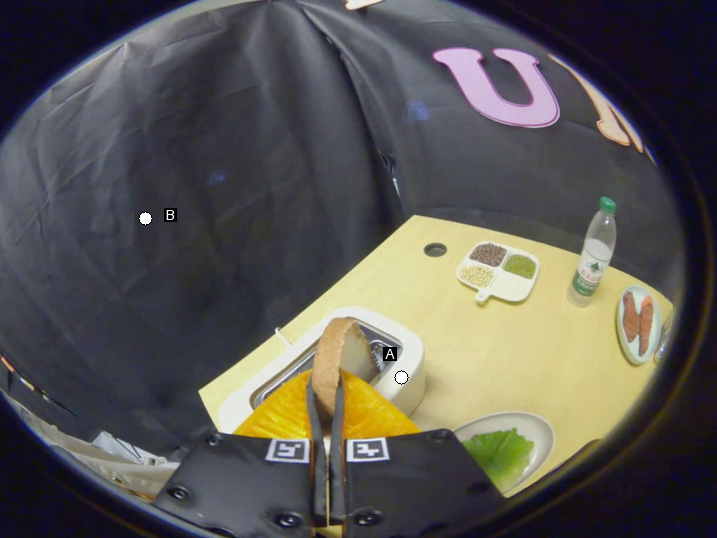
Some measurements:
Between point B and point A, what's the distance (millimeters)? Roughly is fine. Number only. 622
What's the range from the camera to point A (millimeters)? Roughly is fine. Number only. 170
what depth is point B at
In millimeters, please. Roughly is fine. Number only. 399
